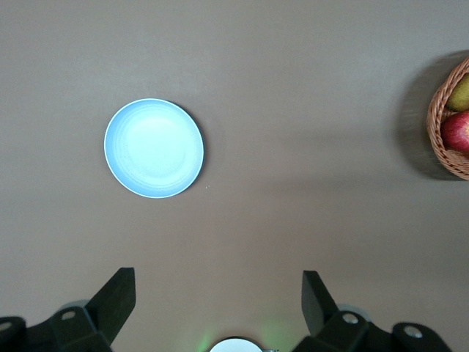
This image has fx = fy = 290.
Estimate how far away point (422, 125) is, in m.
0.562
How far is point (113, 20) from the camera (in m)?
0.533
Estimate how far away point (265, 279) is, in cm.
65.1
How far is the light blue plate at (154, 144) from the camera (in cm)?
58.9
